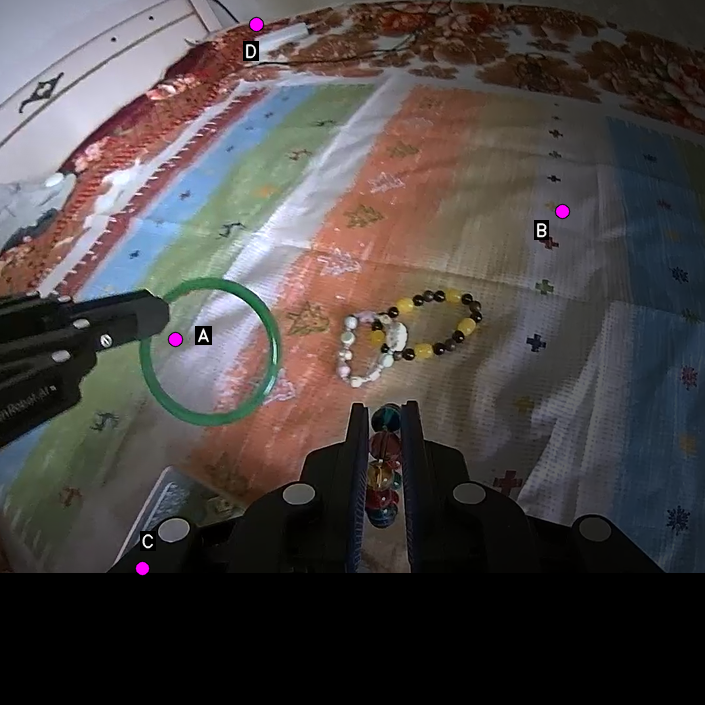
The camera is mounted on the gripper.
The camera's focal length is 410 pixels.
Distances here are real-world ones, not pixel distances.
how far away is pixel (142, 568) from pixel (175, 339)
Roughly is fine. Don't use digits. Thirty-three centimetres
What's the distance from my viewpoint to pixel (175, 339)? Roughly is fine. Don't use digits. Thirty-five centimetres
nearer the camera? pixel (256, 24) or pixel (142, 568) Pixel (142, 568)
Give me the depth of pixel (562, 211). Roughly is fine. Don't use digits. Thirty-eight centimetres
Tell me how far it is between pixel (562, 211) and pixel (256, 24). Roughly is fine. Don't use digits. One hundred two centimetres
